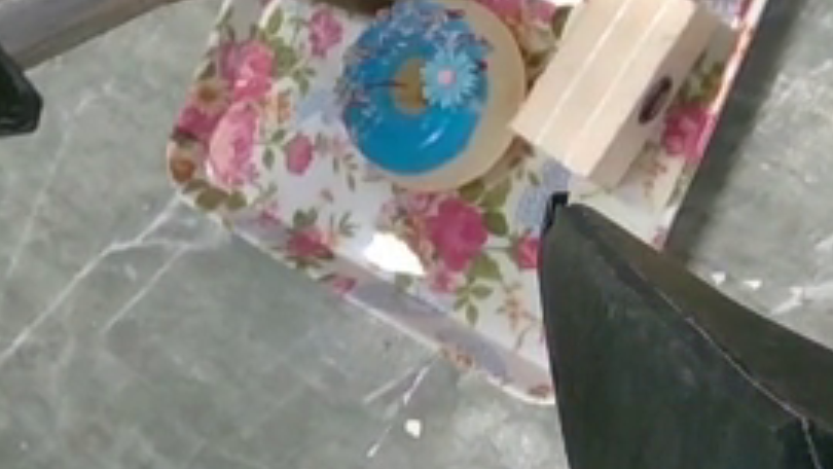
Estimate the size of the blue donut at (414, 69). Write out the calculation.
Real size ≈ 6.1 cm
Opposite edges: (414, 1), (414, 174)
Size in the image = 174 - 1 = 173 px
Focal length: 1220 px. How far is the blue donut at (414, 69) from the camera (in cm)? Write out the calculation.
Distance from the camera = focal length * real size / size in the image = 1220 * 6.1 / 173 = 43.0 cm
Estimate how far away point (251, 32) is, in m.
0.517
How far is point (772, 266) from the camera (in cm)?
36.9
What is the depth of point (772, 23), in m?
0.386
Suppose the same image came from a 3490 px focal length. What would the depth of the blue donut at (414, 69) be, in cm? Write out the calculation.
Distance from the camera = focal length * real size / size in the image = 3490 * 6.1 / 173 = 123.1 cm
